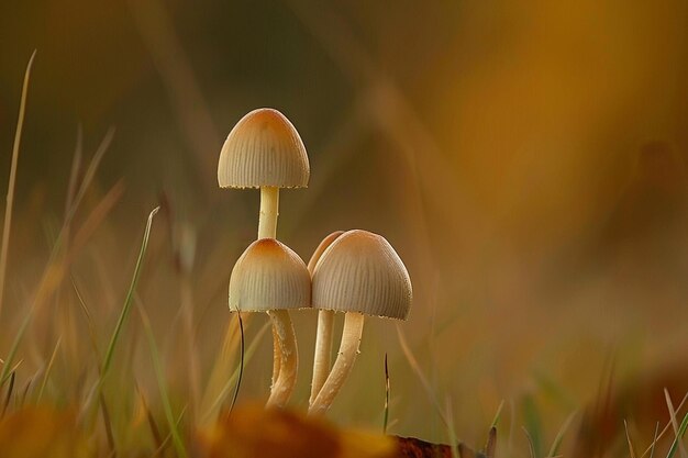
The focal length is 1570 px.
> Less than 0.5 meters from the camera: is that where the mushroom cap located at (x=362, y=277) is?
yes
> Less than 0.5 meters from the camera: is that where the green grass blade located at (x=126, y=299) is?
yes
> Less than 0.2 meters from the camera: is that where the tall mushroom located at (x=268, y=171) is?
no
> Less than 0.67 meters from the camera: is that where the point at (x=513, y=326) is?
yes
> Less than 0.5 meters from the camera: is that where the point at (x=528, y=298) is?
yes
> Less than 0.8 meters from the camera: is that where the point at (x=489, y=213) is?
yes
